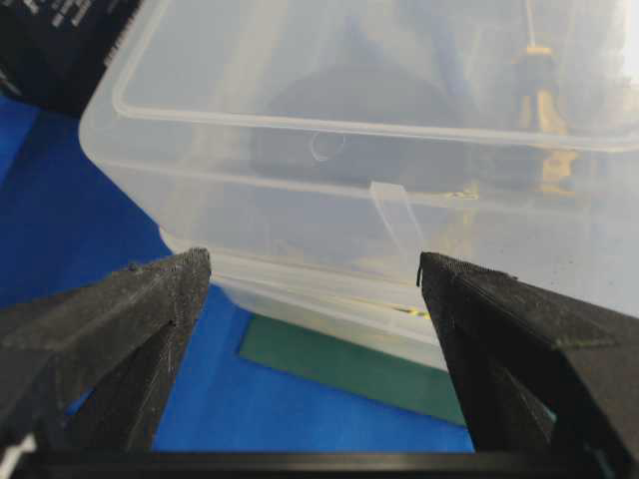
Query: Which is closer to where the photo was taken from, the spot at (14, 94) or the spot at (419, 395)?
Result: spot at (419, 395)
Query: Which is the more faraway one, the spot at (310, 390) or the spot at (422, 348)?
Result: spot at (310, 390)
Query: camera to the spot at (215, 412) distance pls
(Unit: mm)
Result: 284
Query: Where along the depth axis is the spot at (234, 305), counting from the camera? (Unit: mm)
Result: 304
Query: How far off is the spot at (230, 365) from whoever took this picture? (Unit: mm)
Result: 293
